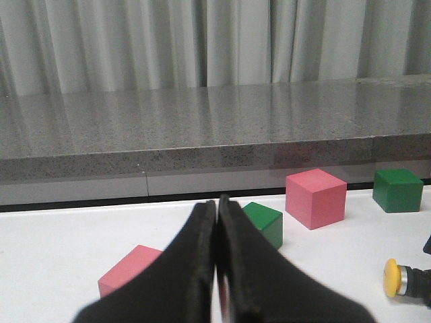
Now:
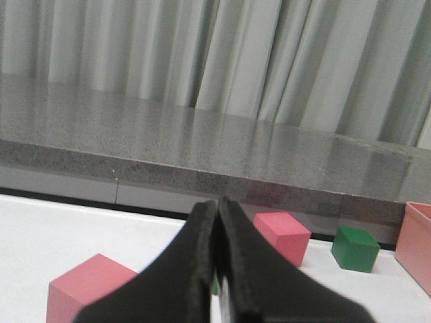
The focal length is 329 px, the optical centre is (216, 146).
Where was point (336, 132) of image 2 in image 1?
[357, 77]
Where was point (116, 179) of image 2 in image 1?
[143, 172]
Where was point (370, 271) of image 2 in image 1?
[418, 209]
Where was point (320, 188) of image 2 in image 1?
[348, 137]
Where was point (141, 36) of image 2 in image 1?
[138, 27]
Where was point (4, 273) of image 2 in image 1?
[57, 280]
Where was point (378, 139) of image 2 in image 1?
[404, 74]
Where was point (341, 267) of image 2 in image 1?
[386, 212]
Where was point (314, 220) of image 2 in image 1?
[349, 170]
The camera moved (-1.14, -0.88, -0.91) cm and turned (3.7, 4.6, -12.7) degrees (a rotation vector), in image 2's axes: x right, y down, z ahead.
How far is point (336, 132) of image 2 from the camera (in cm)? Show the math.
Same point in image 1: (357, 77)
Lens distortion: small
Without the rotation = (357, 77) rotated by (-3.7, -4.6, 12.7) degrees = (335, 129)
Parallax in y = 129 - 132 = -3 px, too small to triangulate
Depth by eye ~ 121.0 cm
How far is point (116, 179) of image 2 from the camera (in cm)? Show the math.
Same point in image 1: (143, 172)
Lens distortion: small
Without the rotation = (143, 172) rotated by (-3.7, -4.6, 12.7) degrees = (108, 174)
Parallax in x = 108 - 116 = -8 px, too small to triangulate
Depth by eye ~ 53.9 cm
